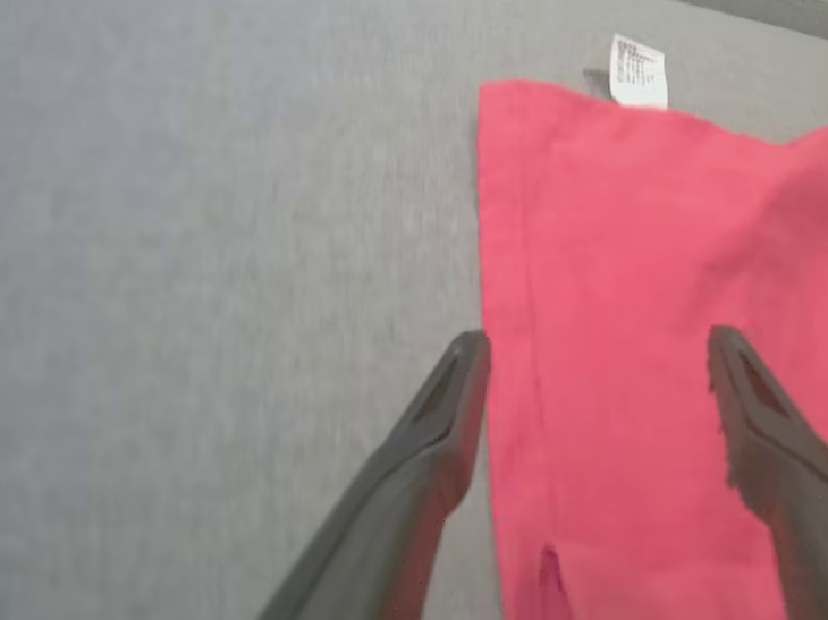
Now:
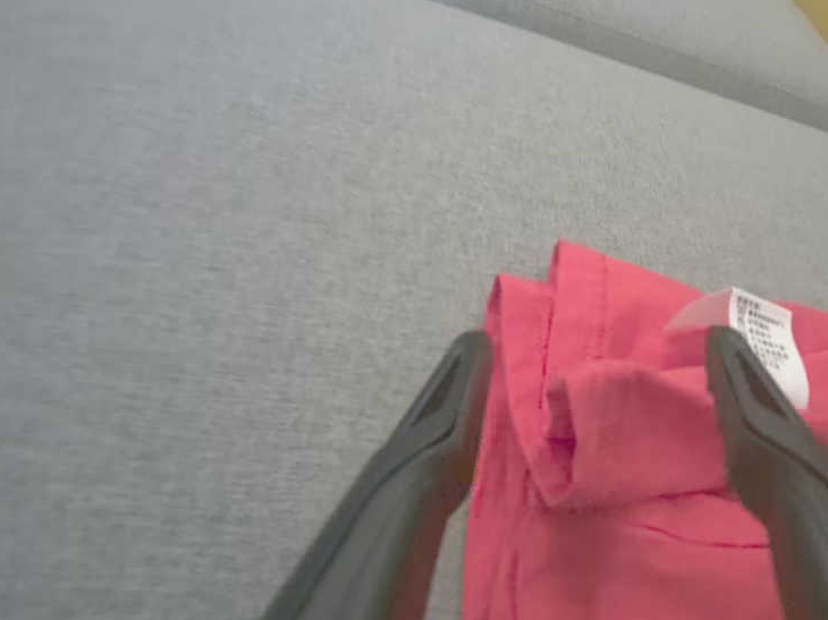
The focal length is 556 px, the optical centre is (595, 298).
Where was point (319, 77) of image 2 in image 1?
[243, 73]
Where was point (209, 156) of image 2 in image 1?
[130, 210]
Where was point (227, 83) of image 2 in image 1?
[134, 101]
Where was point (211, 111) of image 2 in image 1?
[122, 145]
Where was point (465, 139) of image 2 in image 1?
[426, 132]
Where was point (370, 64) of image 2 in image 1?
[301, 42]
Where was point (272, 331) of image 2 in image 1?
[245, 429]
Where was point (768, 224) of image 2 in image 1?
hidden
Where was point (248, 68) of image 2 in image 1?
[157, 75]
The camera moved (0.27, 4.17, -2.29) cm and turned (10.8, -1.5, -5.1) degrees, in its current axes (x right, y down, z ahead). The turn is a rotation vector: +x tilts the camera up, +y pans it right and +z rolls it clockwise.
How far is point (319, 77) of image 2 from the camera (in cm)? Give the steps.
Match in image 1: (243, 73)
Lens distortion: small
Corrected for the turn = (243, 73) rotated by (-10.8, 1.5, 5.1) degrees = (298, 163)
Disparity in y = 163 - 77 = 86 px
Pixels from centre = 163 - 298 = -135 px
Depth = (focal length × move down - pixels from centre × move ahead) / disparity = (556 × 4.17 - (-135) × (-2.29)) / 86 = (2318.52 - 309.15) / 86 = 2009.37 / 86 = 23.4 cm
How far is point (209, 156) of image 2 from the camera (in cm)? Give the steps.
Match in image 1: (130, 210)
Lens distortion: too large to triangulate
Depth ≈ 18.8 cm
